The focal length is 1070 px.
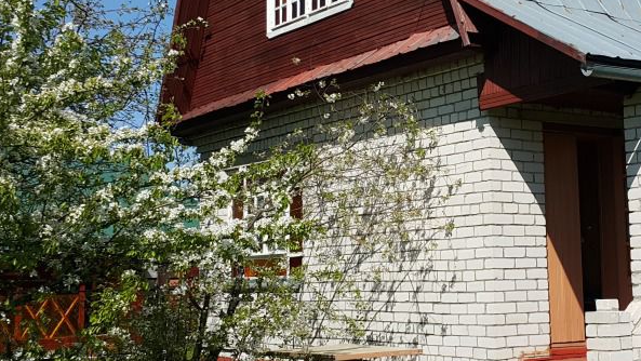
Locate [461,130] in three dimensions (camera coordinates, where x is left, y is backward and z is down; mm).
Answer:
(-1273, -9680, -454)

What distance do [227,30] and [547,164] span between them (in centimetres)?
526

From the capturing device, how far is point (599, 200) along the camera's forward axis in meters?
10.7

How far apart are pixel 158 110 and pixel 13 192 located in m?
2.43

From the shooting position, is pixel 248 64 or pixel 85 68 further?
pixel 248 64

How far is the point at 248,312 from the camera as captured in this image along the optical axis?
32.0 ft

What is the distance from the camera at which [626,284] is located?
10.6 metres

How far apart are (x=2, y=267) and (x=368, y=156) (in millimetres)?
4242

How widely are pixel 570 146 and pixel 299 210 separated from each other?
3291 mm

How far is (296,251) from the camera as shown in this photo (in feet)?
34.4

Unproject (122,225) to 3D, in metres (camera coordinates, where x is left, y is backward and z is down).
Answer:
(1.38, -7.88, 0.31)

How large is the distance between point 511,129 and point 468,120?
1.32ft

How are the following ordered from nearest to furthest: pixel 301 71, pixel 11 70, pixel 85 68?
pixel 11 70
pixel 85 68
pixel 301 71

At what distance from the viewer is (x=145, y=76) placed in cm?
910

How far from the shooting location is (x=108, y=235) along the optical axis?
809 cm

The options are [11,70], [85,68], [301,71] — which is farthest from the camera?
[301,71]

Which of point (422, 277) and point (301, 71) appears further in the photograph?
point (301, 71)

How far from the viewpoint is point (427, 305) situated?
32.8ft

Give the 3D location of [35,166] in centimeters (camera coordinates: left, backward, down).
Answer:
(197, -785, -10)

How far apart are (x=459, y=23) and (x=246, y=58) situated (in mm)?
4563

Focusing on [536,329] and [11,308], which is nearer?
[11,308]

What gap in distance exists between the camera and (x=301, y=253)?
10.9m

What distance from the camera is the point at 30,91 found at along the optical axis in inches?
315
